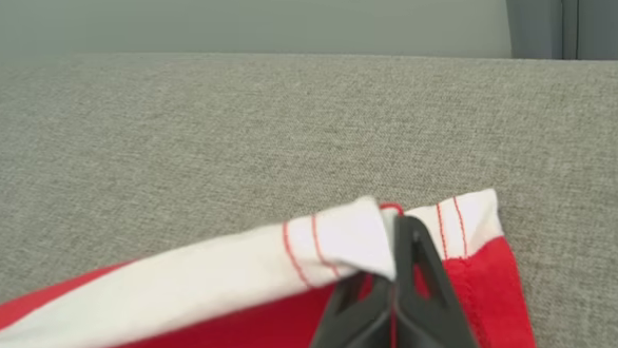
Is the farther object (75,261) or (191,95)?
(191,95)

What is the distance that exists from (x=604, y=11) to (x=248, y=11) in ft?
1.15

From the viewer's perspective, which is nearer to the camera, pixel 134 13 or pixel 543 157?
pixel 543 157

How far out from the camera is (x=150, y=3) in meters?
0.62

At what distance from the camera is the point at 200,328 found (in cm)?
14.1

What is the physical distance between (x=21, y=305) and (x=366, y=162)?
0.12 meters

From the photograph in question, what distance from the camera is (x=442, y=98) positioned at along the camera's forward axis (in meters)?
0.19

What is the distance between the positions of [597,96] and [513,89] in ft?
0.09

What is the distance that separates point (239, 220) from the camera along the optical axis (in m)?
0.17

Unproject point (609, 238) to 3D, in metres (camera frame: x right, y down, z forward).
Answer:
(0.078, 0.017, 0.126)

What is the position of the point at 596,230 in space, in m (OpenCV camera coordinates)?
(0.076, 0.015, 0.128)

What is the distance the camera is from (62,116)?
0.26m

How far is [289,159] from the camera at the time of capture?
0.609 feet

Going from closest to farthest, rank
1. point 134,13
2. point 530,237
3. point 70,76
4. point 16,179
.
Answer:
point 530,237
point 16,179
point 70,76
point 134,13

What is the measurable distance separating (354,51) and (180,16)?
0.21m

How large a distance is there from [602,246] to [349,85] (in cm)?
11.7

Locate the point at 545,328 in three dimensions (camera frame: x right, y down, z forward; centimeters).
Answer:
(5.6, 3.7, 11.6)

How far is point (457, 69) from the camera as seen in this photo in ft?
0.65

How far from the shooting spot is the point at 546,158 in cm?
15.1

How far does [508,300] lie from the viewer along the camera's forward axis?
0.12 meters

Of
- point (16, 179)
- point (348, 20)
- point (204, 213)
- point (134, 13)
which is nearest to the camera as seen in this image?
point (204, 213)

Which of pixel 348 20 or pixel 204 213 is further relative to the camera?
pixel 348 20

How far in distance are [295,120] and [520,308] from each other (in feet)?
0.37
